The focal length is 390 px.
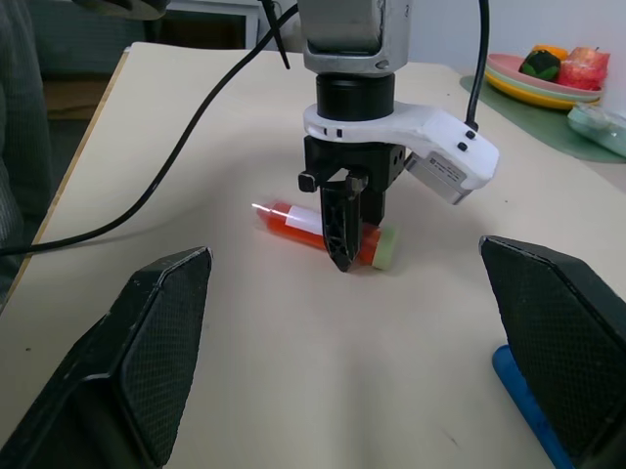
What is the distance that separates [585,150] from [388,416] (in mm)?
519

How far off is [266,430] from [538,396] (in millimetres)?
151

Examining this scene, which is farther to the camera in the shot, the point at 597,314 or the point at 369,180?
the point at 369,180

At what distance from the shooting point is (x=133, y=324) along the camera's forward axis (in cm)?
6.1

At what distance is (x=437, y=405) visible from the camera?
215mm

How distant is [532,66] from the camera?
66.2 cm

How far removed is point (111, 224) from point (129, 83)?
0.321 metres

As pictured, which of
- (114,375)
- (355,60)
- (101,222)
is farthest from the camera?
(101,222)

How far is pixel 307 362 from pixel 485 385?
4.22 inches

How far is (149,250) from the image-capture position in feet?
0.907

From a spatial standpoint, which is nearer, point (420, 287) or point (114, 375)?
point (114, 375)

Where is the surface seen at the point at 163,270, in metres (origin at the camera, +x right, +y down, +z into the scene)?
(-0.028, 0.007, 0.075)

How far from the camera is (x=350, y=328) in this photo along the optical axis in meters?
0.247

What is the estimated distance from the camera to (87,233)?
0.278m

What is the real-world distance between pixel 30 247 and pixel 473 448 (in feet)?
1.003

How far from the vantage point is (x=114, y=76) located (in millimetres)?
540

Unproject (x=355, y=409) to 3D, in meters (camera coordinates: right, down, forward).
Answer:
(0.025, 0.096, 0.207)

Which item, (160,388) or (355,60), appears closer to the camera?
(160,388)

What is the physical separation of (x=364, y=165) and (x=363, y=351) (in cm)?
11.4

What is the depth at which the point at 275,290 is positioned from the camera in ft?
0.861

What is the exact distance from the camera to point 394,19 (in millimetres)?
202

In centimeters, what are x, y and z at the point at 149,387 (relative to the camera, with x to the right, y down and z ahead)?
(-2.6, 2.5, 6.3)

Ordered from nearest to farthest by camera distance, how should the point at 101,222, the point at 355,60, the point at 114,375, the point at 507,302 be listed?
1. the point at 114,375
2. the point at 507,302
3. the point at 355,60
4. the point at 101,222
